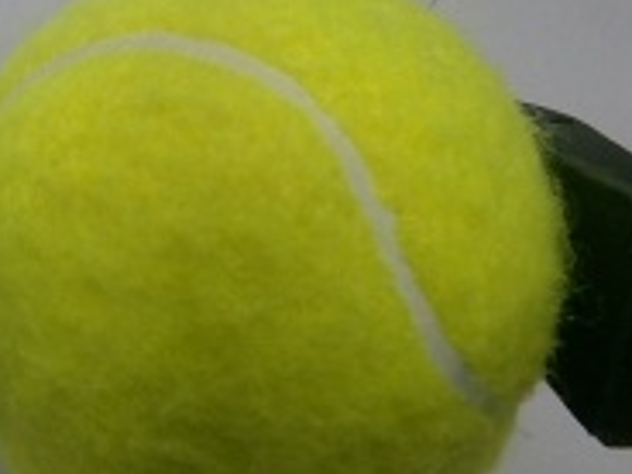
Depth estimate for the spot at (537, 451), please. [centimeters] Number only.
14.7

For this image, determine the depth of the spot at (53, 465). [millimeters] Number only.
57

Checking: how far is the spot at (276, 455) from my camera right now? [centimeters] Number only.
5.5

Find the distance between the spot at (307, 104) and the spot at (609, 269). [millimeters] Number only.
49

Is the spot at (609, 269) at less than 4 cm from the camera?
No

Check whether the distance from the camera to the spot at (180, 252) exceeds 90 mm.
No

